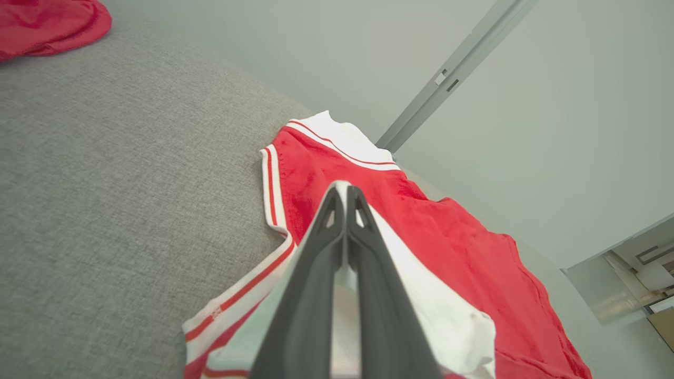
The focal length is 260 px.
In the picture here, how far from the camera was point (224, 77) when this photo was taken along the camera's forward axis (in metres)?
0.275

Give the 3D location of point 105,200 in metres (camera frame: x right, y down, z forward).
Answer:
(-0.122, 0.010, 0.131)

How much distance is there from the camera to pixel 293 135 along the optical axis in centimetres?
24.9

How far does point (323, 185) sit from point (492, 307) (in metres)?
0.218

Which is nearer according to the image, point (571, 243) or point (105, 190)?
point (105, 190)

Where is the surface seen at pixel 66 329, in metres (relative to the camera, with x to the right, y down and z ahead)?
(-0.107, 0.059, 0.094)

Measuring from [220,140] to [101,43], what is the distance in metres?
0.132

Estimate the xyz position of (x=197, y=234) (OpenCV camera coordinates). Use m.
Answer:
(-0.080, 0.031, 0.147)

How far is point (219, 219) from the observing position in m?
0.161

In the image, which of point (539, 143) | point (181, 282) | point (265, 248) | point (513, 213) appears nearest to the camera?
point (181, 282)

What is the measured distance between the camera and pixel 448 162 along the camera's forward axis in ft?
2.315

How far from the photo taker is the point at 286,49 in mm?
561

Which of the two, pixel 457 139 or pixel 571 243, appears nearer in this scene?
pixel 457 139

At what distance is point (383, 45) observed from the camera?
0.558 metres

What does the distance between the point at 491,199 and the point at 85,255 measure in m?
0.882

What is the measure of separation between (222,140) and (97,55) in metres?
0.118

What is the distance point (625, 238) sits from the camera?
87.2 cm

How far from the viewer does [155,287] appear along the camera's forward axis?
12.0 centimetres

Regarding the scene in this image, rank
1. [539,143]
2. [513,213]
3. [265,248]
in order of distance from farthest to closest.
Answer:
1. [513,213]
2. [539,143]
3. [265,248]

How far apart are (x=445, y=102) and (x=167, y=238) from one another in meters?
0.620

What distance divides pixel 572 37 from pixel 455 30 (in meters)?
0.225

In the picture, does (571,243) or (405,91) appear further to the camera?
(571,243)

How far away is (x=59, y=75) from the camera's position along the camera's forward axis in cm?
16.2
